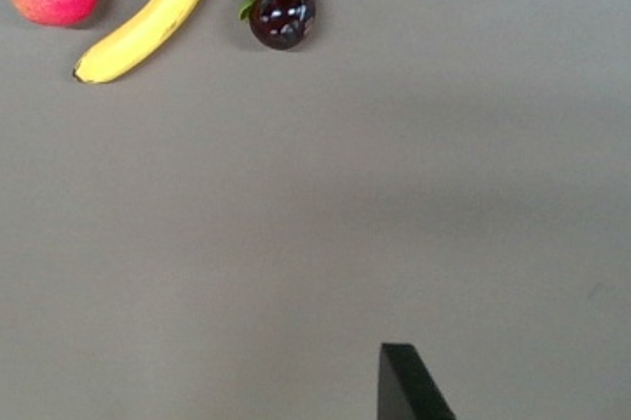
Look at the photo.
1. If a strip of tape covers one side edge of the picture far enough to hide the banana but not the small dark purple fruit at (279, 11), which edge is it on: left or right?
Left.
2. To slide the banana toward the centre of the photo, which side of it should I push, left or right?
Left.
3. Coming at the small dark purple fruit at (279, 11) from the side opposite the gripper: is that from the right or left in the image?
Right.
